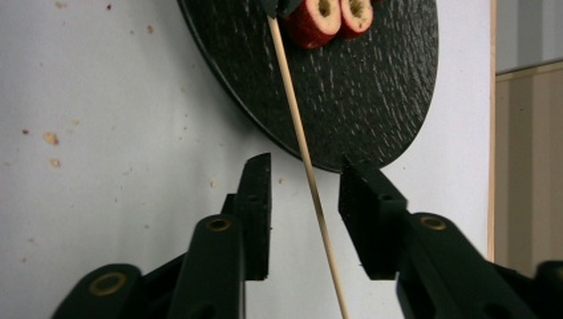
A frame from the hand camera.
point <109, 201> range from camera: 0.106 m
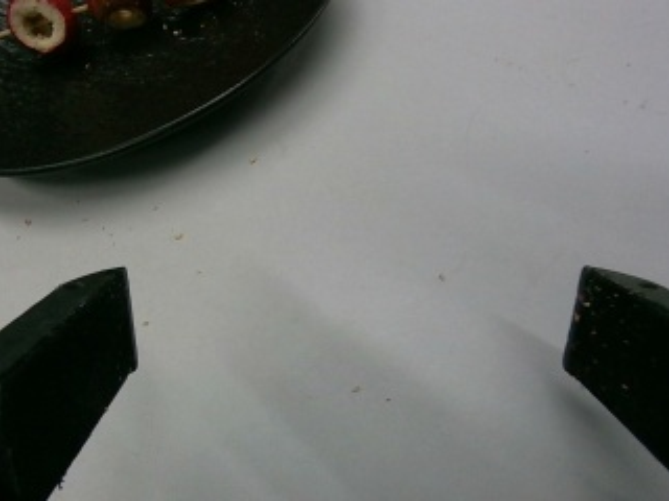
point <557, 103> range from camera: 0.156 m
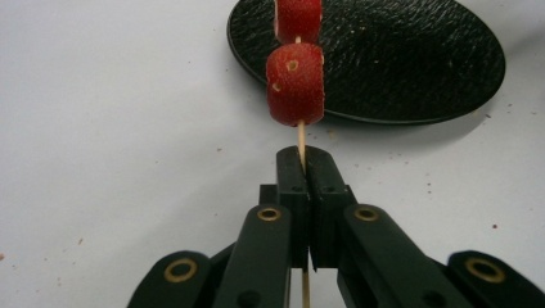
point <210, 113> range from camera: 0.189 m
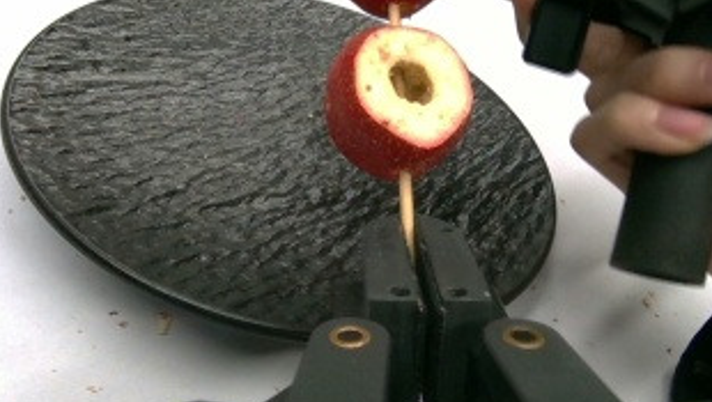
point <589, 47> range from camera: 0.159 m
